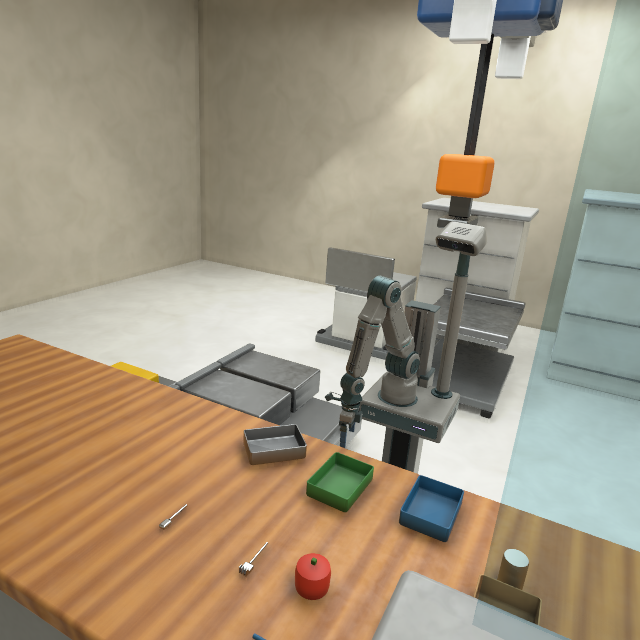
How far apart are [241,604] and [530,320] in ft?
17.702

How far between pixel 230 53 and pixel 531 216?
181.73 inches

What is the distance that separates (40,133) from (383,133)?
3722mm

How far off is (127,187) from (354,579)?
6.069 metres

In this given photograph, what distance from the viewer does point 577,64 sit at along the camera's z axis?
4962 millimetres

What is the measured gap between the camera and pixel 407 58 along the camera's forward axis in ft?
18.584

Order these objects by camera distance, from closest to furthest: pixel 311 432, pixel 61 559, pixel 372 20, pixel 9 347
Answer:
pixel 61 559
pixel 9 347
pixel 311 432
pixel 372 20

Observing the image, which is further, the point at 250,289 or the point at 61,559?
the point at 250,289

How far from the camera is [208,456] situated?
1.661 metres

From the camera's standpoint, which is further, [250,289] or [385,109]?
[250,289]

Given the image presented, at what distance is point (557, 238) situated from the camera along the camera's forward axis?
5467 millimetres

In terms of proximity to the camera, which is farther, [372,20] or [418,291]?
[372,20]

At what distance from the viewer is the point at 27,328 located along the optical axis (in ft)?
15.859

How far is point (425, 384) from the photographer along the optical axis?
7.190 feet

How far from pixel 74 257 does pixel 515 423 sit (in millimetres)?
4984

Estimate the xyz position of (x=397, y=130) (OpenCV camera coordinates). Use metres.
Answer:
(0.909, -2.223, 5.932)

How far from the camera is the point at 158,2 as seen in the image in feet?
20.034

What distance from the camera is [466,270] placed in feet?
6.379

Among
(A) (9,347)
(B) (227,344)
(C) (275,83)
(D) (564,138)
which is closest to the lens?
(A) (9,347)

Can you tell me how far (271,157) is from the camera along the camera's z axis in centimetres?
679.2

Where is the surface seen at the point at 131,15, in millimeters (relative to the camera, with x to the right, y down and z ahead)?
(-2167, -3501, 5813)

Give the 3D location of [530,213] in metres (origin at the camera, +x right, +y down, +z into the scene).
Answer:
(1.847, -0.934, 4.435)

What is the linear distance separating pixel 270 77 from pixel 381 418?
5.736 meters
